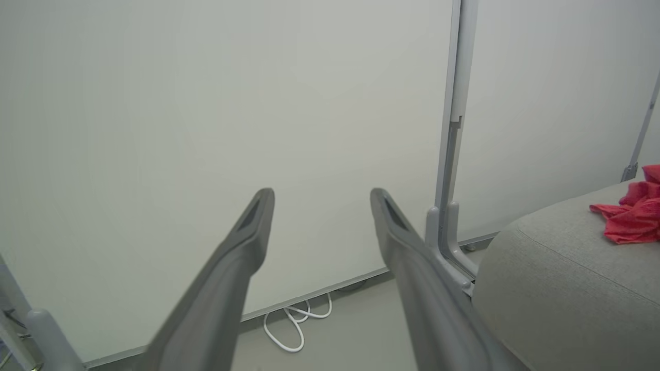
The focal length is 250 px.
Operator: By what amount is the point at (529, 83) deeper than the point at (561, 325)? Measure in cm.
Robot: 37.2
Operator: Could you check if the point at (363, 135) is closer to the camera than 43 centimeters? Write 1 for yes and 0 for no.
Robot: 0
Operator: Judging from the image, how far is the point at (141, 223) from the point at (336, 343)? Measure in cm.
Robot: 52.8
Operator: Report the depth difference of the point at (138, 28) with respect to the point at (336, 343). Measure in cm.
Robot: -23.6
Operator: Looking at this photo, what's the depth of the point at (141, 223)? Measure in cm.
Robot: 48.2
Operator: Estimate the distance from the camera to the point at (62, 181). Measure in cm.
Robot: 41.5
